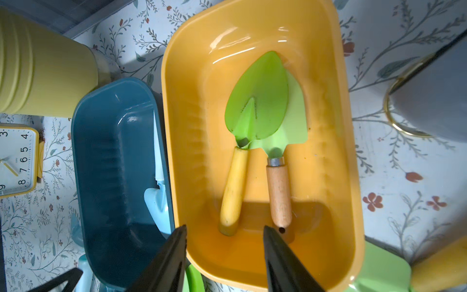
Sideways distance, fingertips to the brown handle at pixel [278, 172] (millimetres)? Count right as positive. +53
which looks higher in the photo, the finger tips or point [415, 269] the finger tips
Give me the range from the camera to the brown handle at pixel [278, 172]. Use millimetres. 173
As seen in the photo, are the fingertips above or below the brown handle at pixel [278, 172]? below
